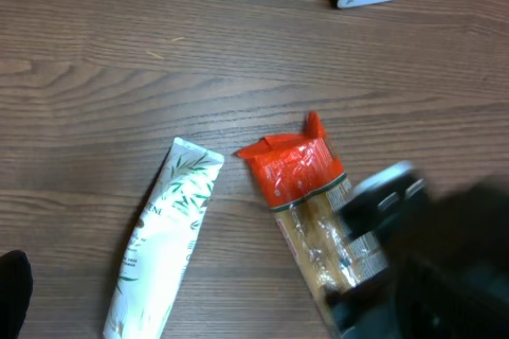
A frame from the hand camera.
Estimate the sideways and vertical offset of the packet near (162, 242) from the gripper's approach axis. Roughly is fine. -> 2 in to the left, then 5 in down
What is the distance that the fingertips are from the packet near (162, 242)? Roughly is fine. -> around 8 in
